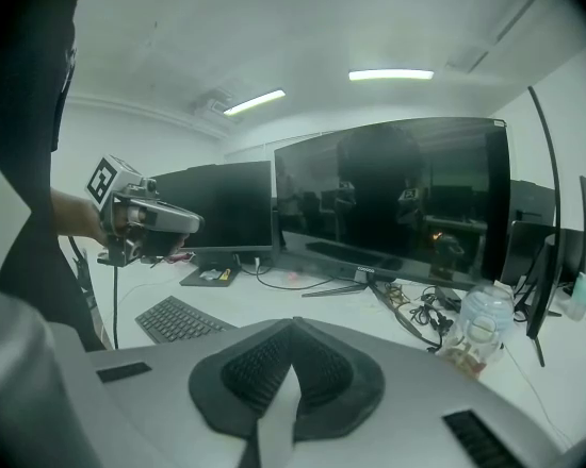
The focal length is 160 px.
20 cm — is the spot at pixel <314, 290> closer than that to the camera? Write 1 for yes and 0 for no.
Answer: 0
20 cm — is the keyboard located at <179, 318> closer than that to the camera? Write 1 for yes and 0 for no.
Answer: 0
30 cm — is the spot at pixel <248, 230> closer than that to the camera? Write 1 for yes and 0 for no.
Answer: 0
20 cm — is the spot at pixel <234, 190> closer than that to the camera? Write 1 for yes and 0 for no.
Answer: 0
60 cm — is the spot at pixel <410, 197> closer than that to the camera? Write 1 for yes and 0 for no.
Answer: 1
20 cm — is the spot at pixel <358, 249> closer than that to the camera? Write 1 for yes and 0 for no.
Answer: 0
